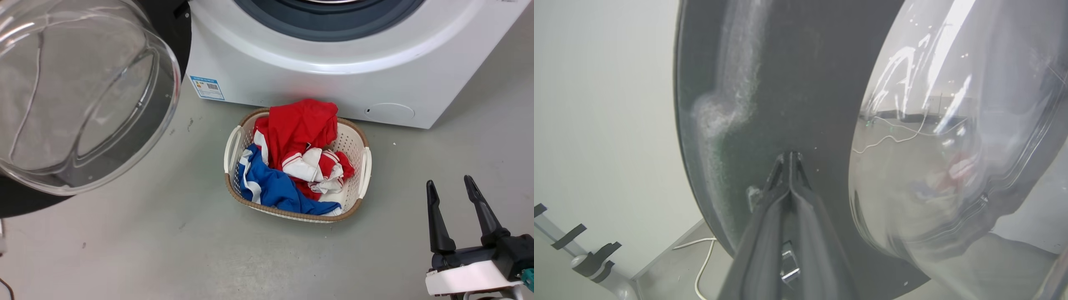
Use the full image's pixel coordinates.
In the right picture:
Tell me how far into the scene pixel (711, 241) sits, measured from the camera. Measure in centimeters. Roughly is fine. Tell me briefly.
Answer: Pixel (711, 241) lies at roughly 79 cm from the camera.
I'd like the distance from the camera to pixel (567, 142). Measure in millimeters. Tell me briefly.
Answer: The z-distance from the camera to pixel (567, 142) is 451 mm.
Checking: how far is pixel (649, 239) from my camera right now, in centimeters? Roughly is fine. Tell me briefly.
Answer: Looking through the camera, pixel (649, 239) is about 65 cm away.
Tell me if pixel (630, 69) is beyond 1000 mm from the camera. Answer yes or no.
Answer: No
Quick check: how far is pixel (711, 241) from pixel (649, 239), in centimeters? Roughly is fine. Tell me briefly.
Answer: Between pixel (711, 241) and pixel (649, 239), the distance is 22 cm.
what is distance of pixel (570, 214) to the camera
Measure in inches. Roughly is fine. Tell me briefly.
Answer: Along the camera's viewing axis, pixel (570, 214) is 20 in out.
